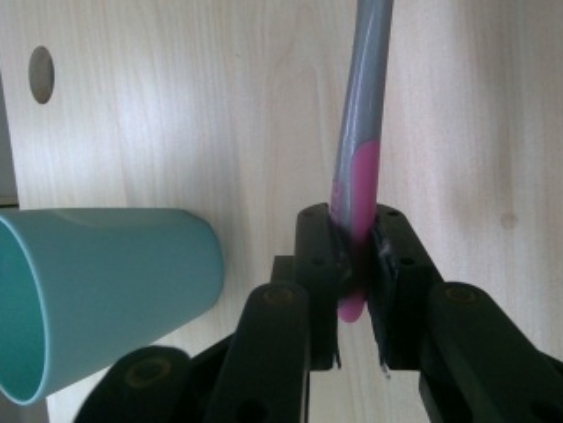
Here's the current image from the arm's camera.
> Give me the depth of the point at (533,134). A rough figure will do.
13cm
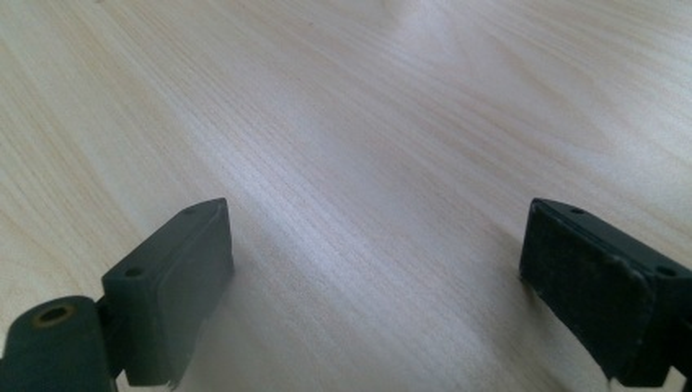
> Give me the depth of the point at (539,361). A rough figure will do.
9cm
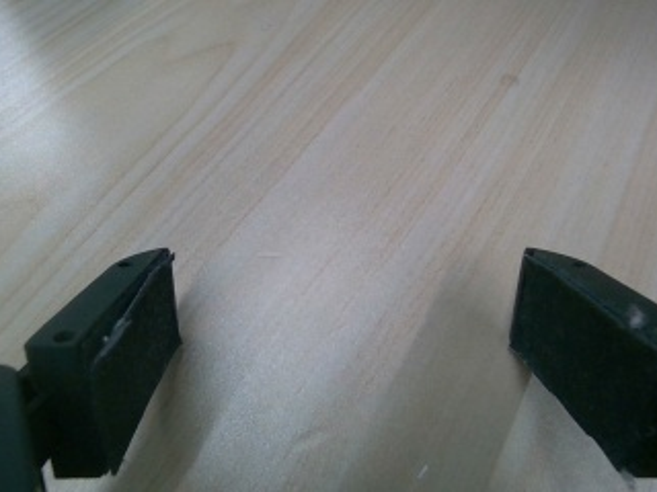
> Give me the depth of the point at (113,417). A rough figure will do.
7cm
